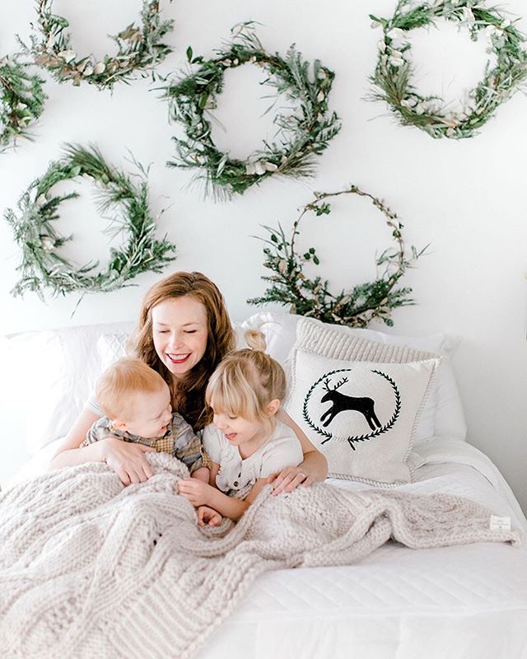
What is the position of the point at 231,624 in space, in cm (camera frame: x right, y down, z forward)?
(-6, 52, 146)

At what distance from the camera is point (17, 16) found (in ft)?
9.14

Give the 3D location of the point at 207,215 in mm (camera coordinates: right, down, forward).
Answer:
(-195, -401, 2889)

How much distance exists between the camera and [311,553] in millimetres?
1641

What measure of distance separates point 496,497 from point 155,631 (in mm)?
1086

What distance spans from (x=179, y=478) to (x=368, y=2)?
176cm

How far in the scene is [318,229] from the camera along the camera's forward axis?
287 cm

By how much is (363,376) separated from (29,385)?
1246 mm

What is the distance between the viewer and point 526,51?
2.66 meters

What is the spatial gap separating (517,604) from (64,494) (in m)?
0.92

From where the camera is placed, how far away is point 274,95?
110 inches

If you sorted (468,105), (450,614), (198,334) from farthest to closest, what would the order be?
(468,105), (198,334), (450,614)

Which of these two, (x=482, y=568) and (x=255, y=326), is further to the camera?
(x=255, y=326)

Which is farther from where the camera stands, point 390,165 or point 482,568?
point 390,165

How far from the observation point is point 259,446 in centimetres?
195

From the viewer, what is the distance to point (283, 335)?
2666 mm

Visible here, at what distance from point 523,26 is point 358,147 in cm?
65

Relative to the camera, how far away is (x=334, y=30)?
275cm

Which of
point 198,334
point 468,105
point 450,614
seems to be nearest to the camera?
point 450,614

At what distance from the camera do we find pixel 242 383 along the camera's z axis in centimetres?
185

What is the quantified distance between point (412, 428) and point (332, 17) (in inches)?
54.7

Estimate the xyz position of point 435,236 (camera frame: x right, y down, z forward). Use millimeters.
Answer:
(592, -322, 2838)

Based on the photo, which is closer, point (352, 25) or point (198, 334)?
point (198, 334)
